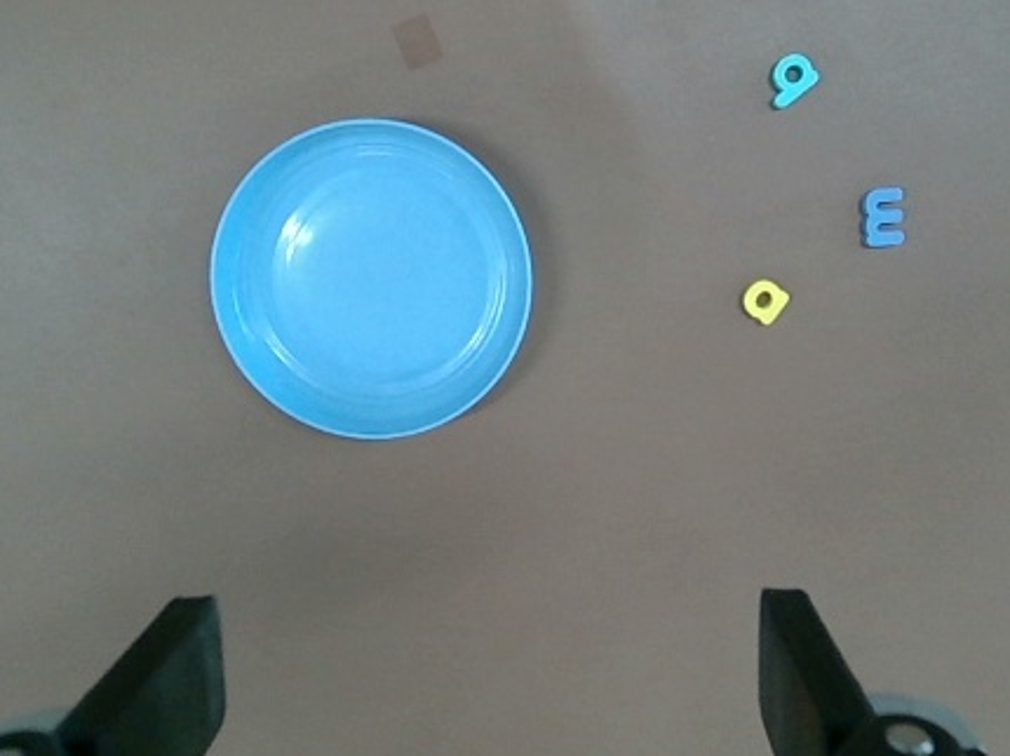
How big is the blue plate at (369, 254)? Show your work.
Real size: about 19.6 cm
Opposite edges: (212, 279), (532, 279)
Apparent size = 532 - 212 = 320 px
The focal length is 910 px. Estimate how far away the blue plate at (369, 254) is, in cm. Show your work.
Depth = focal length * real size / apparent size = 910 * 19.6 / 320 = 55.7 cm
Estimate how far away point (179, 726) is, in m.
0.133
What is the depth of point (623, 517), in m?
0.599
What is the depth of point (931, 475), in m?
0.597
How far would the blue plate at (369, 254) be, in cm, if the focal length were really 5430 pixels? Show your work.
Depth = focal length * real size / apparent size = 5430 * 19.6 / 320 = 332.6 cm
